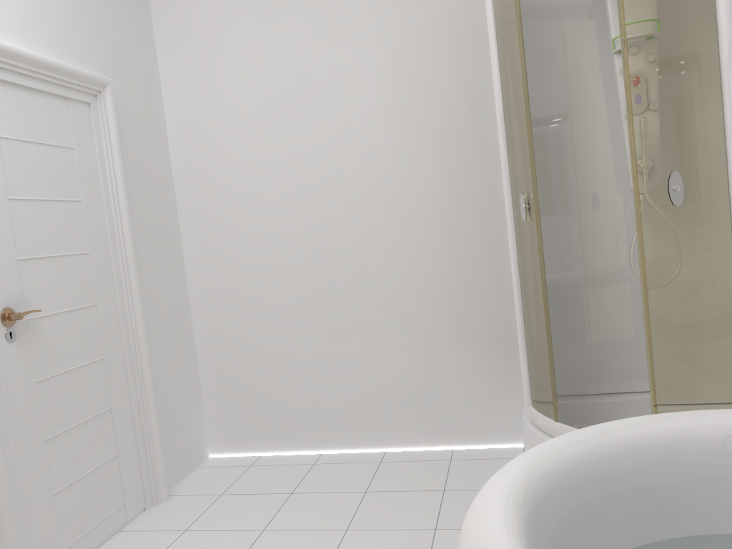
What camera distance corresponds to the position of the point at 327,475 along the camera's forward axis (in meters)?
2.92

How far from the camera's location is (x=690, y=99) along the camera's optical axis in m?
1.91

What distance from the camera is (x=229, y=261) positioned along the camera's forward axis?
325 cm

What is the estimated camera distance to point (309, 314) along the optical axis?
3.18m

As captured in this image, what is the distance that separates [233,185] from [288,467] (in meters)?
1.42

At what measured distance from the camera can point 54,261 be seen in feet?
7.73

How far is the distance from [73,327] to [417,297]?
1507 millimetres

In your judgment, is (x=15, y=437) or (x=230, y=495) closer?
(x=15, y=437)

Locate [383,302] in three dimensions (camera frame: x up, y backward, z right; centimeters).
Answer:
(-13, -309, 9)

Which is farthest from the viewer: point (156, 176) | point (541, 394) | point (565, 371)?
point (156, 176)

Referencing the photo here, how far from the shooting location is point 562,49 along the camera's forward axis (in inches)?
110

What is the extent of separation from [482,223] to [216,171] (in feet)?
4.44

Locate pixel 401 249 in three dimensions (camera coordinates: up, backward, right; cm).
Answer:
(12, -305, 17)

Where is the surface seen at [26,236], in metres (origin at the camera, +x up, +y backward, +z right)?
(0.13, -2.23, -1.19)

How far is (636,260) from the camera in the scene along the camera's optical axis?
2.81m

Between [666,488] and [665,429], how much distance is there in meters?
0.11

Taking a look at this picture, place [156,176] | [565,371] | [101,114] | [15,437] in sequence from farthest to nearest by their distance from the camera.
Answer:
[156,176] > [565,371] > [101,114] > [15,437]

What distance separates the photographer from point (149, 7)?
10.5 feet

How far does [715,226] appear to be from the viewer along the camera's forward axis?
192 centimetres

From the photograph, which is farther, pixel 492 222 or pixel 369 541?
pixel 492 222

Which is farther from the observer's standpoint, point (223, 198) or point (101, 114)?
point (223, 198)

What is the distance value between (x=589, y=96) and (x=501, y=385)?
1.37 m

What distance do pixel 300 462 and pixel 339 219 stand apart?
3.98 ft
